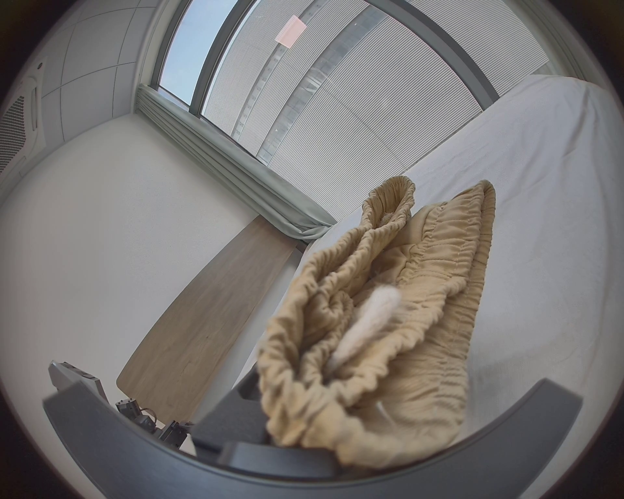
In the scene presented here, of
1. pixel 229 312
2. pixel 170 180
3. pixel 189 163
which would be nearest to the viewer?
pixel 229 312

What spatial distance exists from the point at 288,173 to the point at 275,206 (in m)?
0.269

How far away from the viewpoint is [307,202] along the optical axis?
120.8 cm

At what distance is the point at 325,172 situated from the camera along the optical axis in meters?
1.105

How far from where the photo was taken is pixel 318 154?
1047mm

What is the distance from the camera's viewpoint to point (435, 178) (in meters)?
0.511

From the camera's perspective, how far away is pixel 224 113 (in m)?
1.032

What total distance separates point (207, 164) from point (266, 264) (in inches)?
37.39

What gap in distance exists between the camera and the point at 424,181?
22.60 inches

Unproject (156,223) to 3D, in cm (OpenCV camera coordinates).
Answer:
(-100.2, -17.1, 84.1)

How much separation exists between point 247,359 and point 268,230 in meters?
0.891

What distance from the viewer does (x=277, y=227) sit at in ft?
4.193

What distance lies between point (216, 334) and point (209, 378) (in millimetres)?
231

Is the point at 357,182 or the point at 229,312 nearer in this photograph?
the point at 229,312

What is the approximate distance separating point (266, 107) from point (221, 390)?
1725 millimetres

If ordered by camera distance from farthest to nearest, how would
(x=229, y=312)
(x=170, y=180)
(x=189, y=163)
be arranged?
(x=189, y=163) → (x=170, y=180) → (x=229, y=312)

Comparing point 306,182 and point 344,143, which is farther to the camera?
point 306,182

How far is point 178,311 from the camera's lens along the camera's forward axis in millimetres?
700

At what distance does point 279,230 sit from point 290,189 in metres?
0.317

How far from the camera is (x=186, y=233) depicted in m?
0.944

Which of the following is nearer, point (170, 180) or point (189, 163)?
point (170, 180)

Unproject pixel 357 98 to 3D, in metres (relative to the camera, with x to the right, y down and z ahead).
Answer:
(0.272, -0.883, 0.755)

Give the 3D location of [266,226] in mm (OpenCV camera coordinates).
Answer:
(-346, -181, 1283)
